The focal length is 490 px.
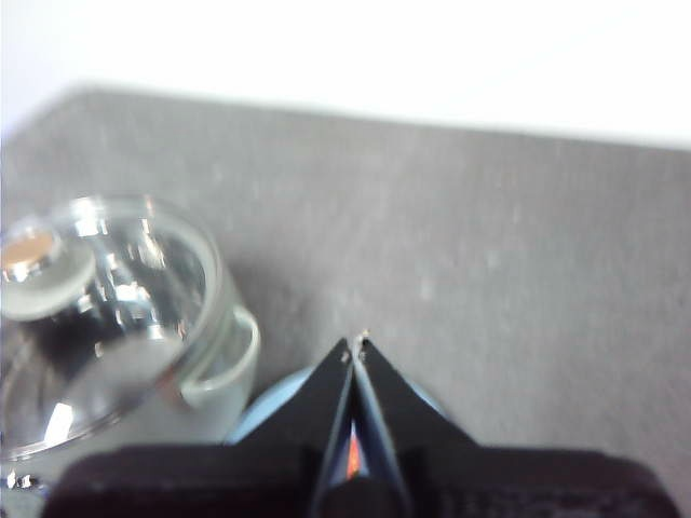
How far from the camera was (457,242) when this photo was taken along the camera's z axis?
0.578 meters

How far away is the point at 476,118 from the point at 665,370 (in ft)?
1.468

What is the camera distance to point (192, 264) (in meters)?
0.432

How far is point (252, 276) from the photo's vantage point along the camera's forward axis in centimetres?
56.8

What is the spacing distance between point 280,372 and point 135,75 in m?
0.707

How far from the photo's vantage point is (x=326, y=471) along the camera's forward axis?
0.082m

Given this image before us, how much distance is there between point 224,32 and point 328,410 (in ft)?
2.684

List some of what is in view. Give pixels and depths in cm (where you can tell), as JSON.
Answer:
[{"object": "plate", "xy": [275, 400]}, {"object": "lid", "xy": [107, 292], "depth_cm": 47.5}]

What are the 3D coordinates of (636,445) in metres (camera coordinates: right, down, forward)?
(0.229, 0.152, 0.396)

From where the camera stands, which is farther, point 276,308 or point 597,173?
point 597,173

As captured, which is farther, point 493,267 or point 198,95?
point 198,95

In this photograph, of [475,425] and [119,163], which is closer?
[475,425]

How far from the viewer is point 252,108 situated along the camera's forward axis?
84.7cm

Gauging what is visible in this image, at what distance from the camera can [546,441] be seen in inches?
15.95

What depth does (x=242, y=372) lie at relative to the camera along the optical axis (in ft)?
1.119

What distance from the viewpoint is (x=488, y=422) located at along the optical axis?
42.1cm

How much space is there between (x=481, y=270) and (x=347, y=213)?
7.48 inches

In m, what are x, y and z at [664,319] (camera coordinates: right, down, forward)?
(0.302, 0.061, 0.476)
